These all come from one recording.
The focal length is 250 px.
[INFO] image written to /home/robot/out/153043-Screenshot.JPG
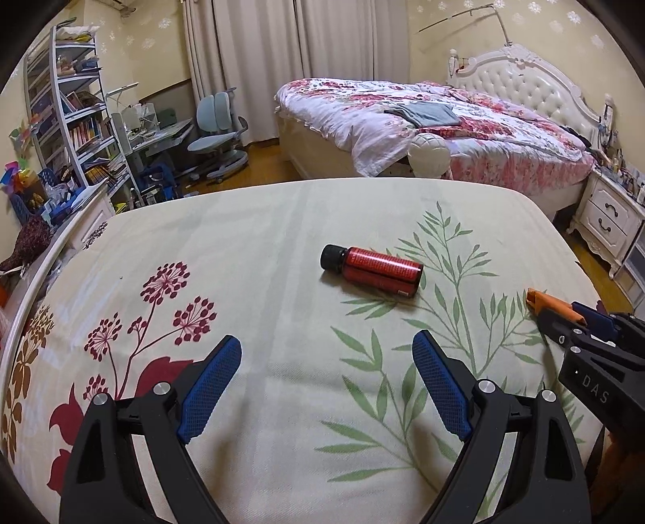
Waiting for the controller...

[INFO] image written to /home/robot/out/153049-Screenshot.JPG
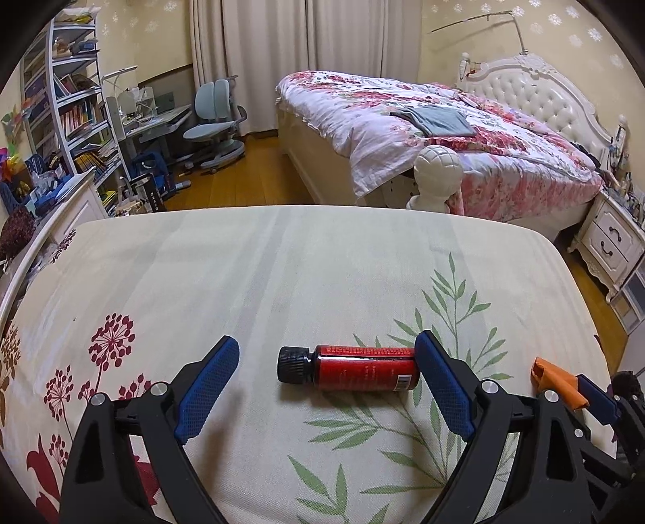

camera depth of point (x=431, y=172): 368 mm
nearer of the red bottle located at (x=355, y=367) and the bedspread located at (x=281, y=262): the red bottle
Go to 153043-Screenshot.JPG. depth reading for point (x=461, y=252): 190 mm
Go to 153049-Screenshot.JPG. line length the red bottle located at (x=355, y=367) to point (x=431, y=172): 374 mm
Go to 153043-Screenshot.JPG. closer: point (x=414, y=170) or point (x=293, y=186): point (x=293, y=186)
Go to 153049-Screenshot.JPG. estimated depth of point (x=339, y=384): 112 mm
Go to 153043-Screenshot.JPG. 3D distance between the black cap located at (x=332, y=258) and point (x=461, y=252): 114 mm
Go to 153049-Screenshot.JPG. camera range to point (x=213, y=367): 88 mm
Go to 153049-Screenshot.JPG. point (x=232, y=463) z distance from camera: 92 mm
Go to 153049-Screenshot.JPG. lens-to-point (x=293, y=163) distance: 1721 mm
